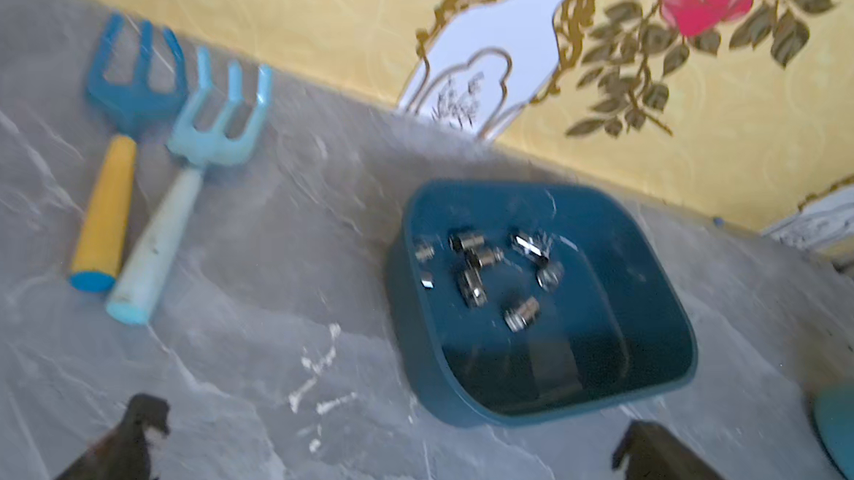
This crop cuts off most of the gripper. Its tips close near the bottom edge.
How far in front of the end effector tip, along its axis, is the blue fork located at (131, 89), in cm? ~31 cm.
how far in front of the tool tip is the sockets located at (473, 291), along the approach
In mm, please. ~255 mm.
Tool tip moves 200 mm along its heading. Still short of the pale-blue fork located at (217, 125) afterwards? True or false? True.
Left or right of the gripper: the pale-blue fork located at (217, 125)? Left.
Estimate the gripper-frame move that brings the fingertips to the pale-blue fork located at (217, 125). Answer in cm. Left: 13 cm, down: 6 cm, forward: 31 cm.
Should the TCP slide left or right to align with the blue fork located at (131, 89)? Left.
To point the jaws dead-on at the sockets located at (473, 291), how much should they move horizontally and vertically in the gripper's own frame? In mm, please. Right: 77 mm, down: 175 mm.
